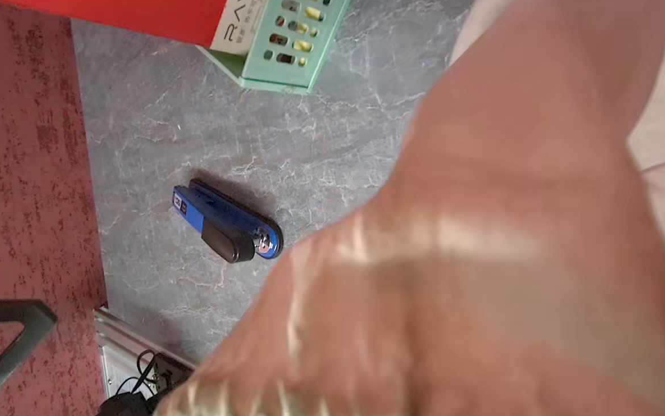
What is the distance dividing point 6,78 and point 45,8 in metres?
0.51

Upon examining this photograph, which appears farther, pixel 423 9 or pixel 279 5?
pixel 423 9

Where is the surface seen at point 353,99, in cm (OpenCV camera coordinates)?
(1.7, -8.9, 35.1)

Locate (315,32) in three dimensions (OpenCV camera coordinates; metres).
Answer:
(-0.015, -0.138, 0.337)

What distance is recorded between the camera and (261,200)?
0.43 m

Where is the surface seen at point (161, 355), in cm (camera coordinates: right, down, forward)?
(-27.6, 22.2, 59.0)

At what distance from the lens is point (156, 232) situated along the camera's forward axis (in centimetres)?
55.6

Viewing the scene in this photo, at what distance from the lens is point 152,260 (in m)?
0.57

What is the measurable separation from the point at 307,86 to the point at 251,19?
0.249 ft

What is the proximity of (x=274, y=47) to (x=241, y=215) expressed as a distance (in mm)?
188

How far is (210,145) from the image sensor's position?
462 millimetres

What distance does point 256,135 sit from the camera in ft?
1.38

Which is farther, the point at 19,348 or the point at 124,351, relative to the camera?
the point at 124,351

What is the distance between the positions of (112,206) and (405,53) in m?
0.53

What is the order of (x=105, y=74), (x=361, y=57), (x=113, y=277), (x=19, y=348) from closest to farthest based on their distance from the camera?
1. (x=19, y=348)
2. (x=361, y=57)
3. (x=105, y=74)
4. (x=113, y=277)

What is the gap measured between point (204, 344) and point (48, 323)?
14.65 inches

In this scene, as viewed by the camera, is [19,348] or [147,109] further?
[147,109]

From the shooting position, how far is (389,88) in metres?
0.33

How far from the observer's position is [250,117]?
42.1 cm

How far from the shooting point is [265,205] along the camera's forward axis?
42.8cm

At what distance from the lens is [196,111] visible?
1.536 ft

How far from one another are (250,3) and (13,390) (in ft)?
2.39

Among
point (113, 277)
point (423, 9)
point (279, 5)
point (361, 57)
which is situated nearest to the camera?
point (279, 5)
